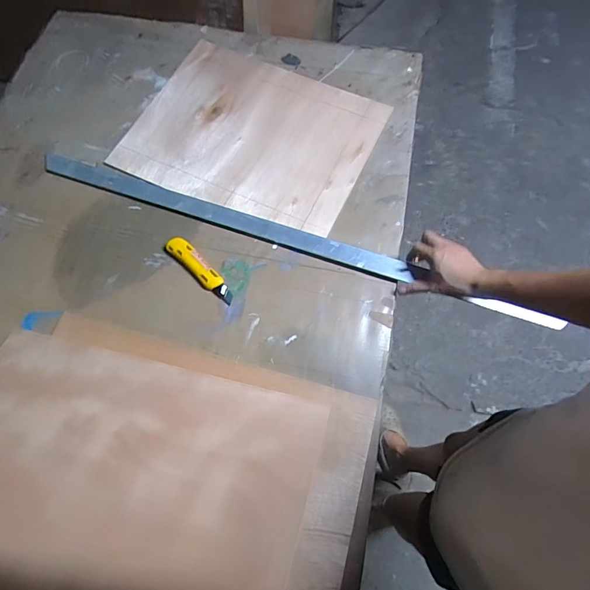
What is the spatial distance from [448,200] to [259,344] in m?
1.31

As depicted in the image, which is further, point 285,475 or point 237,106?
point 237,106

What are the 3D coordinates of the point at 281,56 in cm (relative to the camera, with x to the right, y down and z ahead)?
(-3.1, -56.2, 91.1)

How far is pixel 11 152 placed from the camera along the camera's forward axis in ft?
2.67

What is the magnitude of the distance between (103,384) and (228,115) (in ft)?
1.95

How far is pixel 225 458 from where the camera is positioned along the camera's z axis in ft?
1.65

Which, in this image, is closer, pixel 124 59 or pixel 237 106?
pixel 237 106

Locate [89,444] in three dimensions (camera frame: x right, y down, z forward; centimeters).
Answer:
(-28.2, 20.5, 53.1)

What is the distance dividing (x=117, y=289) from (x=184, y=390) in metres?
0.26

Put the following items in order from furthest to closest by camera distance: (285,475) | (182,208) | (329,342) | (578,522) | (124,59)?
(124,59)
(182,208)
(329,342)
(285,475)
(578,522)

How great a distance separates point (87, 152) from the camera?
80.7 centimetres

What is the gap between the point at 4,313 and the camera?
0.68 meters

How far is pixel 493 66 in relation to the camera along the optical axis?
2058 mm

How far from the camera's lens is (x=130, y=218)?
0.75 metres

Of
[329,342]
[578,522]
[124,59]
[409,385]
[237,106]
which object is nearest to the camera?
[578,522]

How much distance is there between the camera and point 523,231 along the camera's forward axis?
5.377ft

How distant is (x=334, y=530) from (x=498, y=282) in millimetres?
436

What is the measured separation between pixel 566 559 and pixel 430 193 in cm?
156.3

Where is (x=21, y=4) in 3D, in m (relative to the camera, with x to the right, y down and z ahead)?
(-1.117, -1.187, 1.584)

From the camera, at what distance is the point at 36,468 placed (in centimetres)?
52.1

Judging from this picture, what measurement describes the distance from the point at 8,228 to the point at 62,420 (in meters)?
0.43

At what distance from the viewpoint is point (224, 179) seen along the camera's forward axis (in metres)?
0.78

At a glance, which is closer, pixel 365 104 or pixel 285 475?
pixel 285 475
